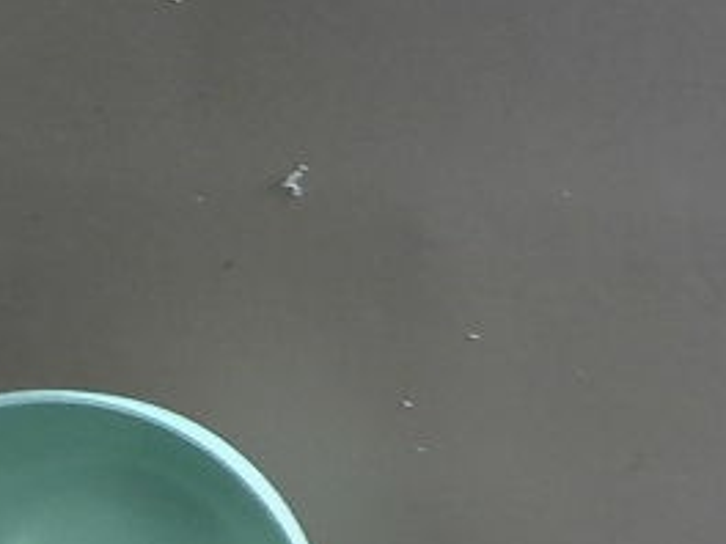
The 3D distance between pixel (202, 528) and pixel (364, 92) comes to 12.8 centimetres.
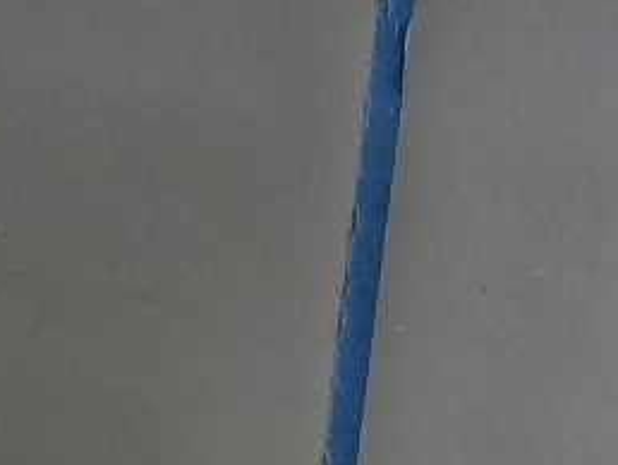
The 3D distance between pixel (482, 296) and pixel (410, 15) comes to 8.2 centimetres.
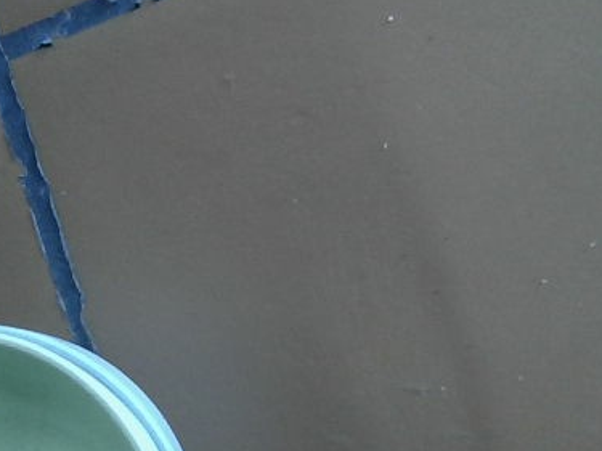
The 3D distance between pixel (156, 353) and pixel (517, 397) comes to 12.5 centimetres.
